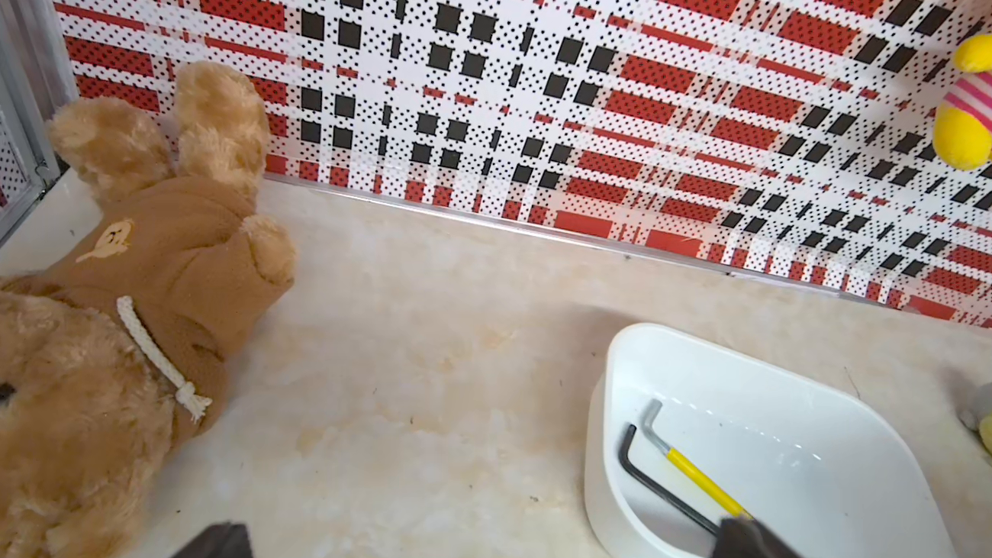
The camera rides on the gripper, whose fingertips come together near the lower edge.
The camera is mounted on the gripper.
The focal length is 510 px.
- How far forward until the jaws are level with the brown teddy bear located at (68, 375), in inches?
- 5.1 in.
- right of the claw: the brown teddy bear located at (68, 375)? Write 1 for yes and 0 for no.
- 0
